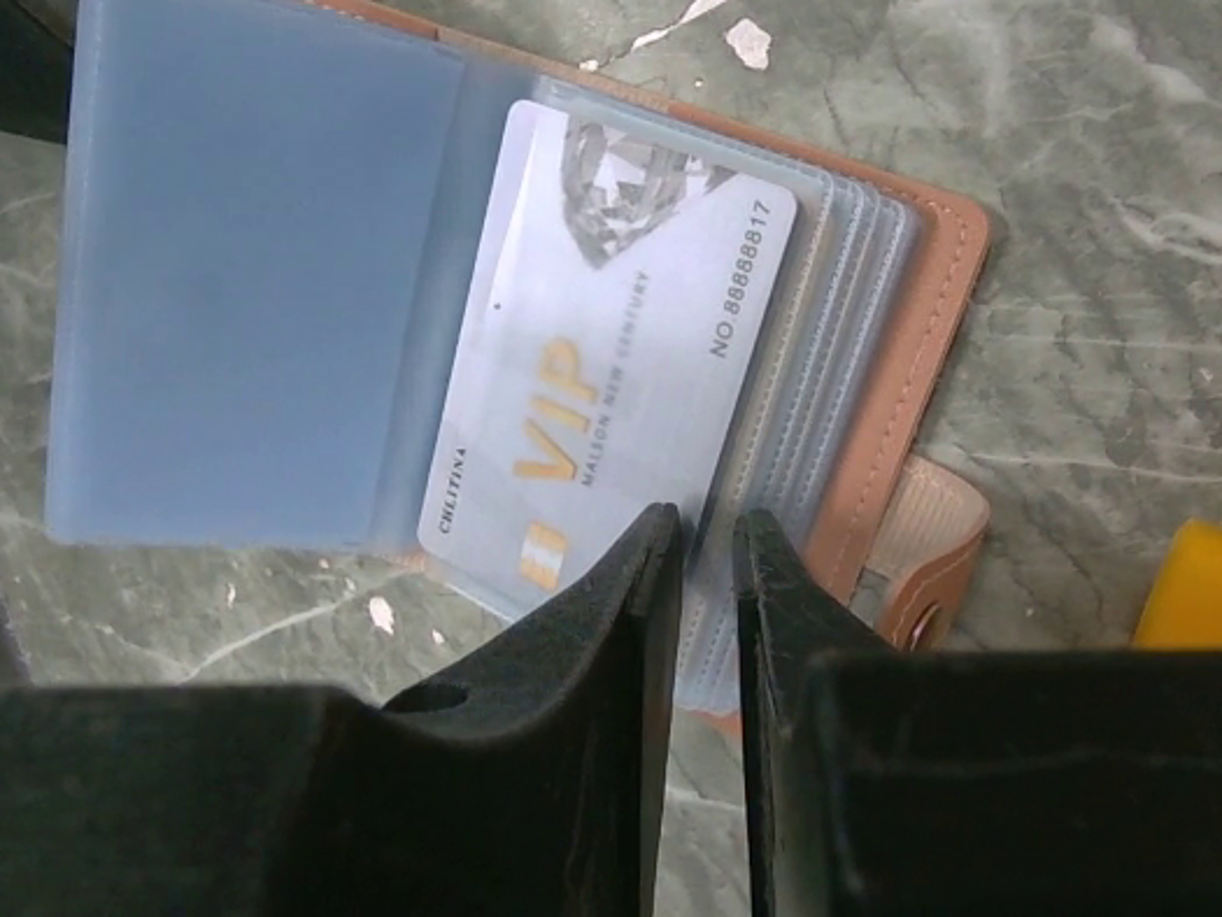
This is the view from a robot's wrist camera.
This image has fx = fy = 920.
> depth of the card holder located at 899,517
That's 15.4 centimetres.
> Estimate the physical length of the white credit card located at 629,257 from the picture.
About 8.6 centimetres, I think.
